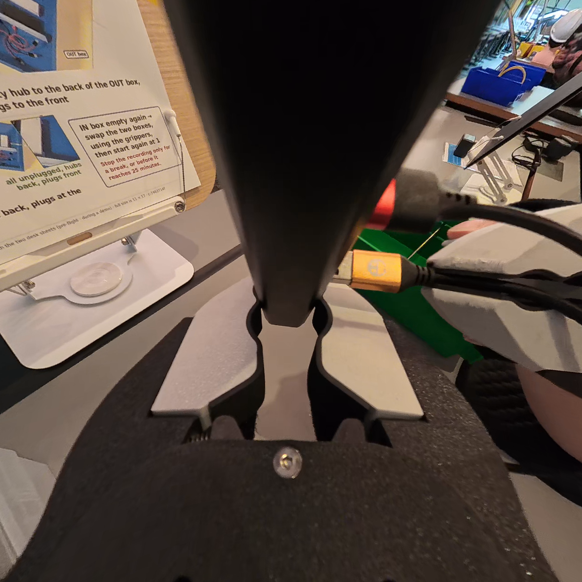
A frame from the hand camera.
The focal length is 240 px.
Operator: How far from the camera would you say the instruction sheet at (88, 126) is? In centimetres, please.
Robot: about 20.8 cm
Operator: How far from the camera would you say the green bin at (409, 299) is? In centimetres, please.
Robot: about 34.5 cm
Operator: How far from the camera would you say the black hub at (308, 142) is? In centimetres, please.
Robot: about 3.1 cm
Operator: How far from the camera would you say the spot at pixel (316, 358) is? In centimetres, please.
Robot: about 7.7 cm
Operator: How far from the camera would you say the gold plug at (376, 271) is? In centimetres, please.
Robot: about 8.9 cm
Operator: How far from the camera would you say the table at (214, 217) is? In centimetres, please.
Robot: about 48.5 cm
